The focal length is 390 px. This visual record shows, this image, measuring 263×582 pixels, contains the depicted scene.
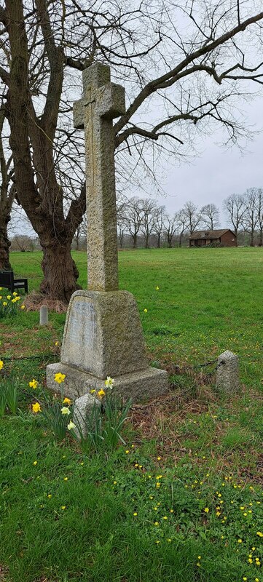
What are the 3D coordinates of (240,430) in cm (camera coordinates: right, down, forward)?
(98, 125, 346)

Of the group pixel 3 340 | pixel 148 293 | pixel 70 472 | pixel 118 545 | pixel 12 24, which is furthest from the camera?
pixel 148 293

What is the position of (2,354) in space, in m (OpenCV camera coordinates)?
(-1.94, 0.96, 5.83)

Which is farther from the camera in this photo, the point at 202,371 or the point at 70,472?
the point at 202,371

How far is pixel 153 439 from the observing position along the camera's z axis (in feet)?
10.9

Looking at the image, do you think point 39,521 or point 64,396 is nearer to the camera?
point 39,521

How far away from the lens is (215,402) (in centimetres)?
415

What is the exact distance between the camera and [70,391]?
4.20 meters

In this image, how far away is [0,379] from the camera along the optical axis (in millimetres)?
4527

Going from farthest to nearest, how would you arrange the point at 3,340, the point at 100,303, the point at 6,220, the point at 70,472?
the point at 6,220 → the point at 3,340 → the point at 100,303 → the point at 70,472

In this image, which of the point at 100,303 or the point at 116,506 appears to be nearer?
the point at 116,506

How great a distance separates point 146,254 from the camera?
41.2 meters

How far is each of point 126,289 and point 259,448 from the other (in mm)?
10506

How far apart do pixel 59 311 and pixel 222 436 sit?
21.7ft

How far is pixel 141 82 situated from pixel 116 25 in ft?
4.01

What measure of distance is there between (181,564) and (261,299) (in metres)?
10.6

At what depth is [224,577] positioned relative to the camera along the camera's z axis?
1967 mm

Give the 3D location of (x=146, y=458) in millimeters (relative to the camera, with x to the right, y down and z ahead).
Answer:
(114, 1308, 3016)

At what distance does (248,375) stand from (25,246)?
4682cm

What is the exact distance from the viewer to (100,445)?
123 inches

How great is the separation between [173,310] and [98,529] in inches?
320

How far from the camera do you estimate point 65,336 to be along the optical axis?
14.9 ft

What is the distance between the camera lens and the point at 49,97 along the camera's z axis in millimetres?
9641
